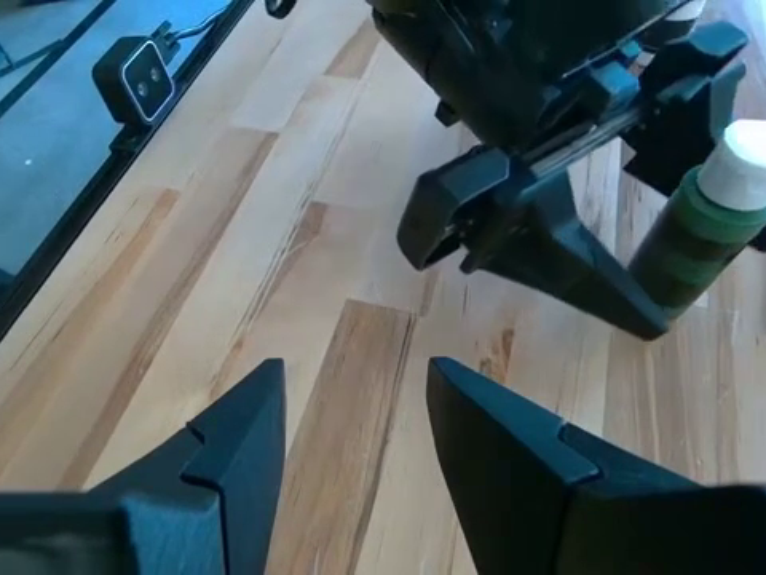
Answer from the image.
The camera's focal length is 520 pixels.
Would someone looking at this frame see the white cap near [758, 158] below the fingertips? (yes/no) No.
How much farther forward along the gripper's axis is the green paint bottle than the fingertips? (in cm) 9.7 centimeters.
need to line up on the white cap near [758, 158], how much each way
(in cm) Right by 14.2 centimeters, up by 3.5 centimeters.
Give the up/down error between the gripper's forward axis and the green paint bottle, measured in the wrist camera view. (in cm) Up by 1.6 centimeters.
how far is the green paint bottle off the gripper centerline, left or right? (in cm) Right by 14.4 centimeters.
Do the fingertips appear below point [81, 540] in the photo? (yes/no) No.
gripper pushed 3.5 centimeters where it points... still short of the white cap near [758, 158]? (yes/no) Yes.
